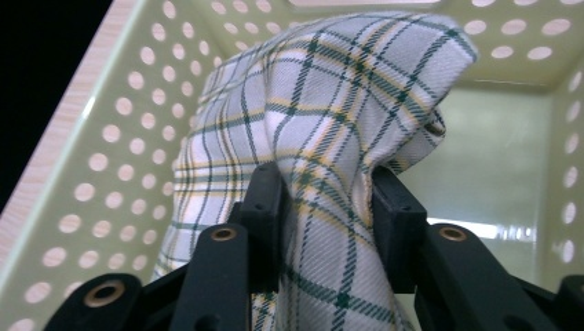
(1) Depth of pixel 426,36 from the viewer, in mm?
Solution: About 72 millimeters.
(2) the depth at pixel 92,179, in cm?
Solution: About 14.0 centimeters.
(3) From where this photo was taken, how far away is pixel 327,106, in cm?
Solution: About 8.2 centimeters.
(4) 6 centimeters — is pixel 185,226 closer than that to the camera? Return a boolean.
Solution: False
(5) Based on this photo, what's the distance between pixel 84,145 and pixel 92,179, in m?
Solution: About 0.017 meters.
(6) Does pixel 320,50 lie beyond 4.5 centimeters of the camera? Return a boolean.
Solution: True
